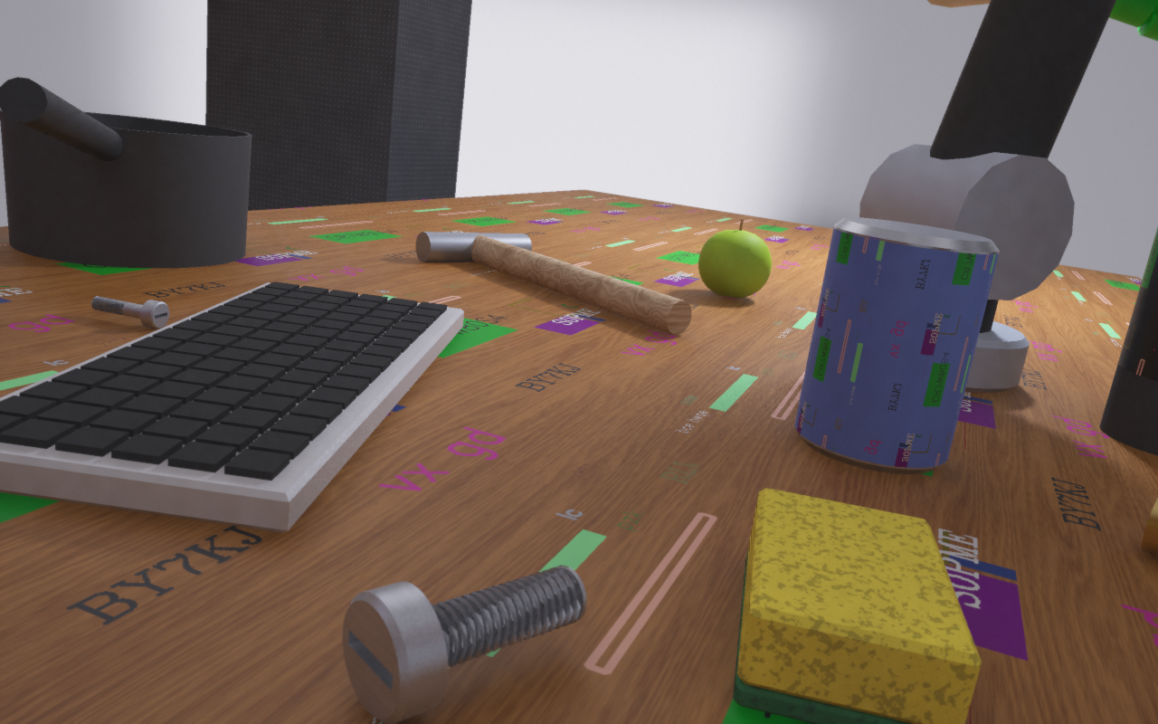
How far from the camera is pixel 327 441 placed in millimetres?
334

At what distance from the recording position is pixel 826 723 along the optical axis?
227 mm

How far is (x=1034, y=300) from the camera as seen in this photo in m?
1.059

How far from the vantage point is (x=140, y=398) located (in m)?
0.344

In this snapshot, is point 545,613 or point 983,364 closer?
point 545,613

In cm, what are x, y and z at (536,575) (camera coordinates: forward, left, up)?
(23.9, 1.1, -5.7)

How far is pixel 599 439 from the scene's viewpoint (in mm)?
413

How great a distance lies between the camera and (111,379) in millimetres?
360

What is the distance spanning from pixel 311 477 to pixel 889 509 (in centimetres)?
23.3

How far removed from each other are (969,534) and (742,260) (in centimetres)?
45.1

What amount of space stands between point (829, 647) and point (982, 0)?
2.268ft

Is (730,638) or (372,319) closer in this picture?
(730,638)

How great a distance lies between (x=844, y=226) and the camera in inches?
16.35

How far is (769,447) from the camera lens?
1.416 feet

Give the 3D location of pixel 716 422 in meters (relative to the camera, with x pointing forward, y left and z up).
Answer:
(0.459, -0.071, -0.031)

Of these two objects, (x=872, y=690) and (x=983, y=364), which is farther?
(x=983, y=364)

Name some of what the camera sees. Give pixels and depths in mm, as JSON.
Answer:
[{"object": "sponge", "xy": [849, 618], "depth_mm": 226}, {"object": "pot", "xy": [120, 185], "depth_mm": 615}]

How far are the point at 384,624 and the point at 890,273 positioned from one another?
282mm
